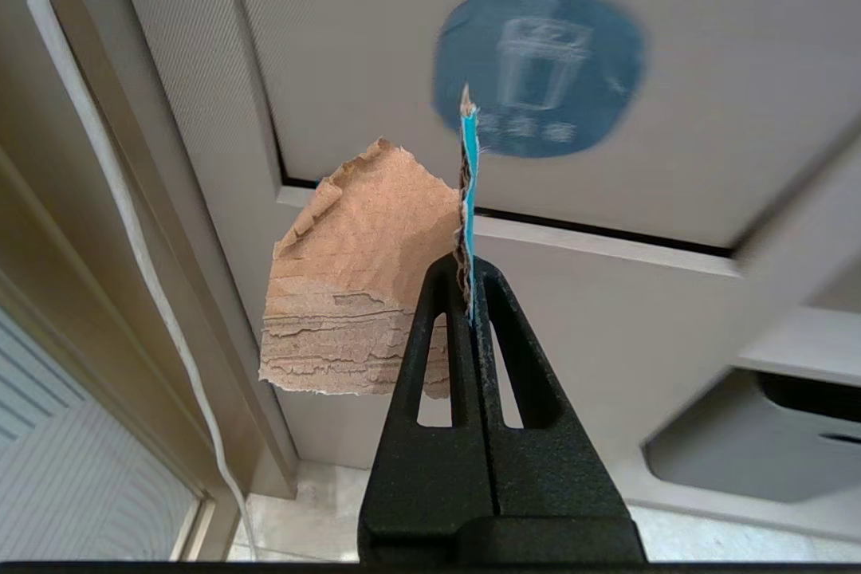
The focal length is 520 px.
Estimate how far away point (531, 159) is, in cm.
30.1
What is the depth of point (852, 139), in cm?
25.8
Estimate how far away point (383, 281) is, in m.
0.148
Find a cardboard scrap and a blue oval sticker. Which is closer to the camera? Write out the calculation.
Cardboard scrap: pixel (373, 229), depth ≈ 15.1 cm
Blue oval sticker: pixel (547, 54), depth ≈ 24.3 cm
Compare the depths: 15.1 < 24.3
Answer: cardboard scrap
